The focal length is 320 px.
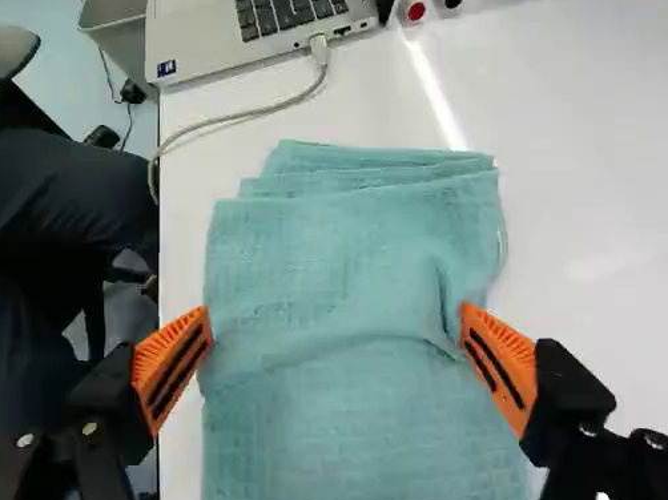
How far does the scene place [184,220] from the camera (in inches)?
9.62

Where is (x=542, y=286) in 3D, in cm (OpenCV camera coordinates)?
(12.6, 2.2, 19.5)

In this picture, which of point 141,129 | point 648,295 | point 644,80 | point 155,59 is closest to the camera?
point 648,295

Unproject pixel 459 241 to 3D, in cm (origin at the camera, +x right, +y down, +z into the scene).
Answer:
(7.6, -0.5, 19.4)

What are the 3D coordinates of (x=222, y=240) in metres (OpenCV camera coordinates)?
(-0.075, -0.007, 0.214)

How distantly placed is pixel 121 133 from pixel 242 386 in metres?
1.551

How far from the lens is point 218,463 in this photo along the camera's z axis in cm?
16.7

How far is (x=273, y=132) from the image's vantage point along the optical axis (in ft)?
0.863

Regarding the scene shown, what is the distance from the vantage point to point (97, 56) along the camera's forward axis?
1.535m

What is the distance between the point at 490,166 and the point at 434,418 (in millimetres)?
157

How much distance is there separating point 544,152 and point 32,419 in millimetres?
676

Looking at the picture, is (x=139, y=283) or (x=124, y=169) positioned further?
(x=139, y=283)

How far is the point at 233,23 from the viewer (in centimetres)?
30.9

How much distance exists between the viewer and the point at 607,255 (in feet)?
0.645

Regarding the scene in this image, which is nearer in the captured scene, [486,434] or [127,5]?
[486,434]

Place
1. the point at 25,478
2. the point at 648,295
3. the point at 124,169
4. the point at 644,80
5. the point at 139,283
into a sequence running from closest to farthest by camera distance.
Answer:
1. the point at 25,478
2. the point at 648,295
3. the point at 644,80
4. the point at 124,169
5. the point at 139,283

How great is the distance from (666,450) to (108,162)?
608mm

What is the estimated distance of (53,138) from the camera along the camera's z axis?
0.504 meters

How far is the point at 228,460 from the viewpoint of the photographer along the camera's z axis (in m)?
0.166

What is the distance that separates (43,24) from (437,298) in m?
2.650

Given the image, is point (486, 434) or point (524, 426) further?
point (486, 434)

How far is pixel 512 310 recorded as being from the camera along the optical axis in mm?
192

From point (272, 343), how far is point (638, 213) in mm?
243
